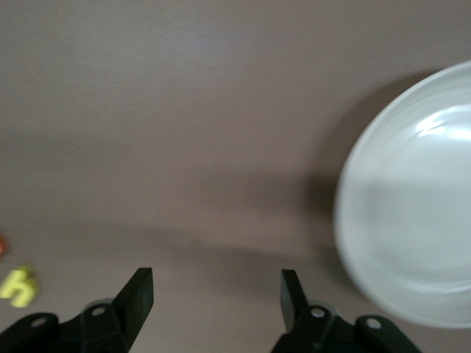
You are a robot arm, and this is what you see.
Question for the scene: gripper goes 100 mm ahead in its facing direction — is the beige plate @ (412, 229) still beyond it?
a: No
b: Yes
a
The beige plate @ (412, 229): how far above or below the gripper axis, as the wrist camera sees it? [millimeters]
Up by 11 mm.
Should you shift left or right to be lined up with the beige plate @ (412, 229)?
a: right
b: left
a
